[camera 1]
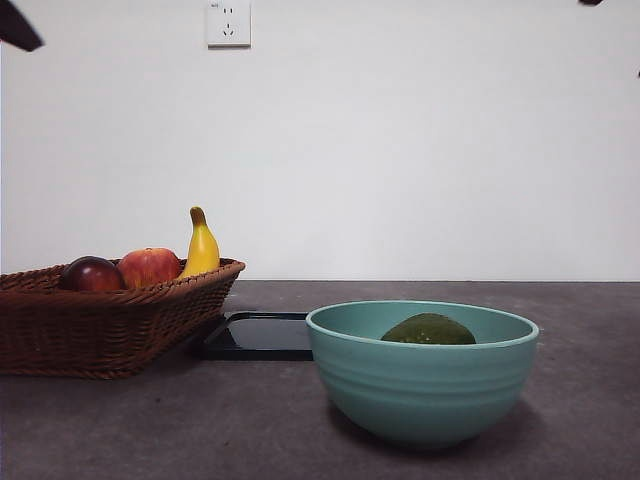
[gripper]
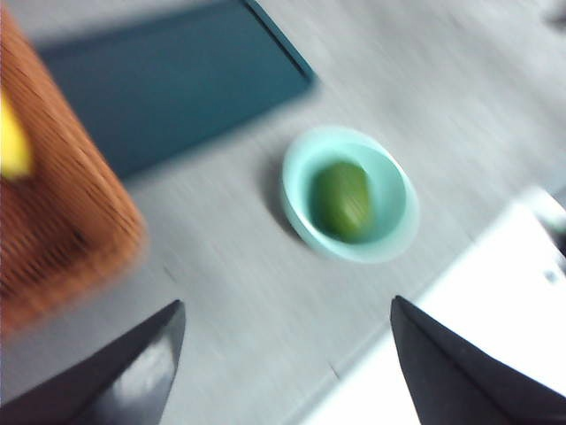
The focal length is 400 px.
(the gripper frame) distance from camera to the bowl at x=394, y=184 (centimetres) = 38.1
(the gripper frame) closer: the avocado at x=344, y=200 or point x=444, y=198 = avocado at x=344, y=200
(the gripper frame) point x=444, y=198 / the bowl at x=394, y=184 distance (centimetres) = 10.1
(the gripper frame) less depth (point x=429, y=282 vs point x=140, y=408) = point x=140, y=408
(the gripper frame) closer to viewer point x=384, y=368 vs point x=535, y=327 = point x=384, y=368
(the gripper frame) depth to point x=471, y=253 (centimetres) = 43.1
